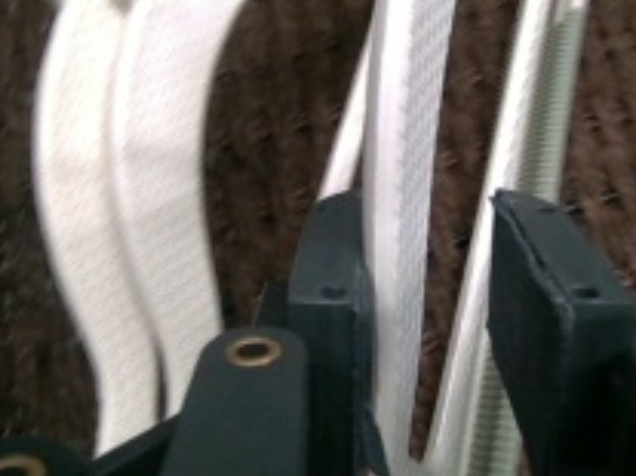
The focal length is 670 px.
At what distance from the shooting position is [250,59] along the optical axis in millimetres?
215

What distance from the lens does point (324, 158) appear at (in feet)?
0.670

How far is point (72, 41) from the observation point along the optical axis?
0.125 meters

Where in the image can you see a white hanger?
[404, 72]

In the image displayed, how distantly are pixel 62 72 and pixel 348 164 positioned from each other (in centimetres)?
8.4

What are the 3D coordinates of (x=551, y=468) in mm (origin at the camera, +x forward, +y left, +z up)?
(77, -27, -27)

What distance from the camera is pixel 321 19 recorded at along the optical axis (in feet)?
0.723

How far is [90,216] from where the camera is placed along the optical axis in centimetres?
12.5

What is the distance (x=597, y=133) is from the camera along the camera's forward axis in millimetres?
208

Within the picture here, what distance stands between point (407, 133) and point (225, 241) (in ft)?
0.395

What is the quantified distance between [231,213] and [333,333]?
12.8 cm

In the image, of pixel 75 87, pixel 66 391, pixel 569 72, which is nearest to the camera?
pixel 75 87

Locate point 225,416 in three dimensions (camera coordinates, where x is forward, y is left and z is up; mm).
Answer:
(62, 8, -16)

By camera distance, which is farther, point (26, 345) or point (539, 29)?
point (539, 29)

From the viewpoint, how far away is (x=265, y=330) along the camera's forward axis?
0.075m

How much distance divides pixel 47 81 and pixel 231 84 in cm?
9.4

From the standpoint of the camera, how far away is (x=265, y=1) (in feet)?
0.731
